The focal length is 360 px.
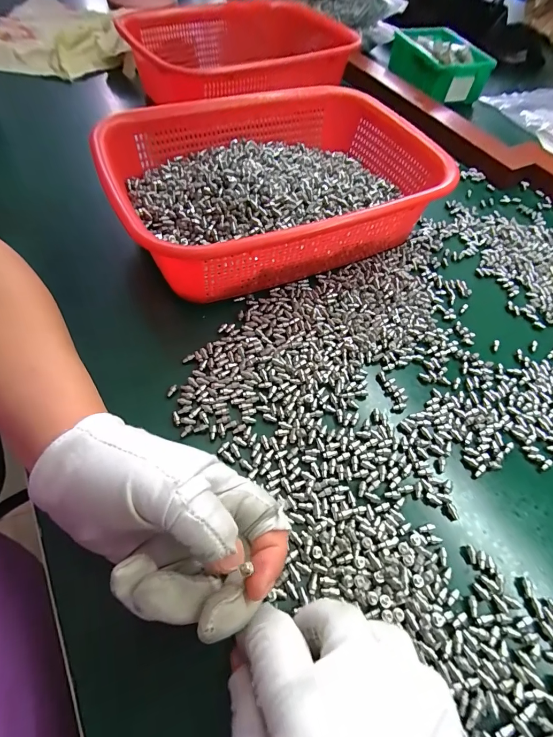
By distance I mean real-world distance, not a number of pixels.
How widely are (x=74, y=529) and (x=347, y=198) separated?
34.2cm

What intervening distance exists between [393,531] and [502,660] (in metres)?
0.08

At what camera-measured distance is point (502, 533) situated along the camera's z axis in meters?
0.22

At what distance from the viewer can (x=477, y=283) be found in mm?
345

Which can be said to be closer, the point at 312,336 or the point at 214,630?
the point at 214,630

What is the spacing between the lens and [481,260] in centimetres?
35.8

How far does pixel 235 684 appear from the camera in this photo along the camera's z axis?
0.16 metres

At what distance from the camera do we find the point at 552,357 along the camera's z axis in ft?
0.97

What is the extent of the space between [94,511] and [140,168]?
0.32 metres

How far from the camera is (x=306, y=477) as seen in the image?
22.8cm

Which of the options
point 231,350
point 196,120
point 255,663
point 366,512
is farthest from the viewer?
point 196,120

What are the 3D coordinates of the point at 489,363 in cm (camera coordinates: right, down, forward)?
(17.0, -0.4, 28.8)

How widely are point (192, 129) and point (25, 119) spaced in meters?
0.69

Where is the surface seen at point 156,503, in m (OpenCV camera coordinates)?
(-0.049, 0.056, 0.149)

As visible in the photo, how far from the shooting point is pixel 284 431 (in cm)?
24.5

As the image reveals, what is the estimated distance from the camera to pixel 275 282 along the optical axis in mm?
308

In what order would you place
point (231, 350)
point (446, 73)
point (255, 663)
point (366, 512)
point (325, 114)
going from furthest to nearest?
point (446, 73) > point (325, 114) > point (231, 350) > point (366, 512) > point (255, 663)

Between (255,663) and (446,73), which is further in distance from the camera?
(446,73)

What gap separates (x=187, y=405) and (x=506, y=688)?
0.759ft

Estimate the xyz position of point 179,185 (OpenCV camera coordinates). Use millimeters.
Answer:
(-87, -164, 323)

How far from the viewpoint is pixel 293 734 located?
118 millimetres

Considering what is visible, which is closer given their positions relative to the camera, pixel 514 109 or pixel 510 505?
pixel 510 505

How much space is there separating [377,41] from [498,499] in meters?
0.81
